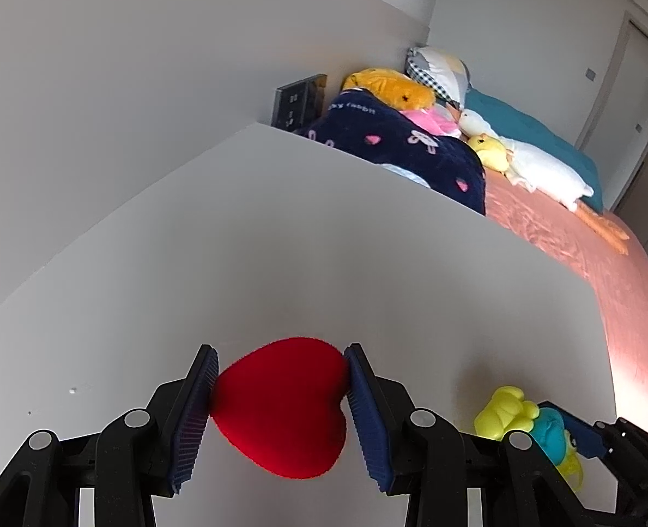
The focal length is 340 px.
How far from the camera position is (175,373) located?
161mm

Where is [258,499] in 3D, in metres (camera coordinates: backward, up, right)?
(-0.127, -0.110, -0.028)

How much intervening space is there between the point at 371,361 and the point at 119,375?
0.484 feet

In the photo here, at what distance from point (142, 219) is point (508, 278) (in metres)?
0.333

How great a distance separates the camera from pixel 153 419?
0.224 ft

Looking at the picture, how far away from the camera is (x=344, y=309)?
0.222 meters

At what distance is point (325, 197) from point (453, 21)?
271.9cm

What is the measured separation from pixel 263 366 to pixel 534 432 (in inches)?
5.88

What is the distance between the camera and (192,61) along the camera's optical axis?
9.41 inches

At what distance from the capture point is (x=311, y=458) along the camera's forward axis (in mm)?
94

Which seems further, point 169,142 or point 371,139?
point 371,139

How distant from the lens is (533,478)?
2.08 inches

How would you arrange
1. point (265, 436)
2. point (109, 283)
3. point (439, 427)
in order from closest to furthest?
point (439, 427)
point (265, 436)
point (109, 283)

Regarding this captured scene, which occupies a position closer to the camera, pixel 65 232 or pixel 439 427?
pixel 439 427

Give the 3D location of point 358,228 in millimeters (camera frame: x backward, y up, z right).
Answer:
(-288, 30, 30)

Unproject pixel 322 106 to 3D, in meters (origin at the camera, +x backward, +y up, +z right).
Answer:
(-0.567, 0.286, 0.003)

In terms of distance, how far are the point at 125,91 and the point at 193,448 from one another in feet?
0.774

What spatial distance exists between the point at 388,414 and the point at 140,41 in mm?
264

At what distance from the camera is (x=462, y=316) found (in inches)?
9.62

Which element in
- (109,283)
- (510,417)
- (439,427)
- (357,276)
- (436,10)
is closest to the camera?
(439,427)

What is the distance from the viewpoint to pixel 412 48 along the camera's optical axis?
4.662ft

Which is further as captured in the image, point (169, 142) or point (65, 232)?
point (169, 142)

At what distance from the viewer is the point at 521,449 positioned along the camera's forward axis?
0.205 feet
